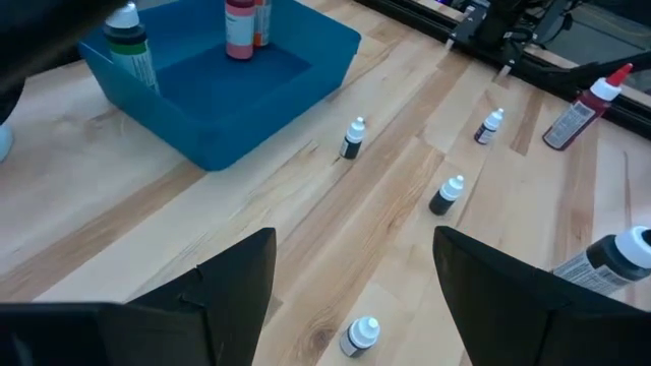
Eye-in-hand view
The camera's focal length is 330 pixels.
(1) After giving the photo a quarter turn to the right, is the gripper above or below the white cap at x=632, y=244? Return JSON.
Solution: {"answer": "above"}
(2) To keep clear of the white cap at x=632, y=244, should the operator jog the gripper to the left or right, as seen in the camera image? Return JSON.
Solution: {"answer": "left"}
